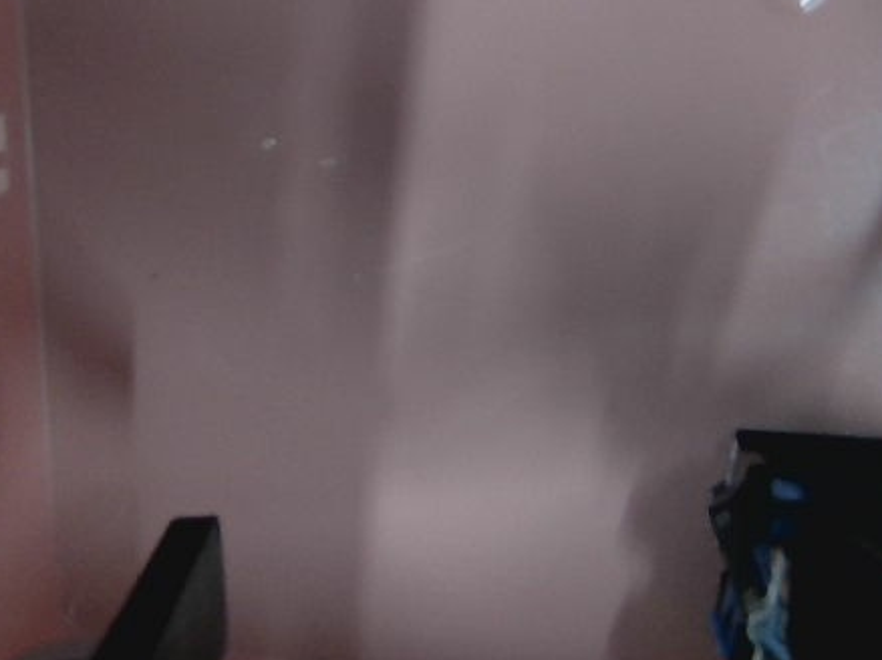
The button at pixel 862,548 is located 5.8 centimetres from the end effector's fingertips.
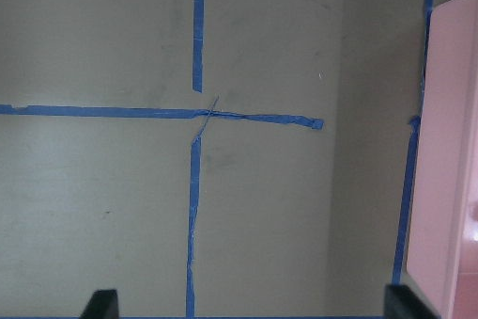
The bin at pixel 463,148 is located 31.1 centimetres from the end effector's fingertips.
